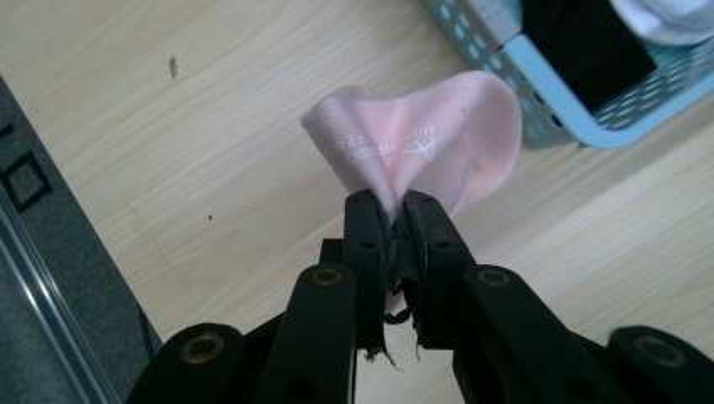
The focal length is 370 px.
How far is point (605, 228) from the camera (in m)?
0.24
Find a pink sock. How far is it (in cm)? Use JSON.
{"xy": [421, 147], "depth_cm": 12.4}
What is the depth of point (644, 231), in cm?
23.8
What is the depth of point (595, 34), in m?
0.23
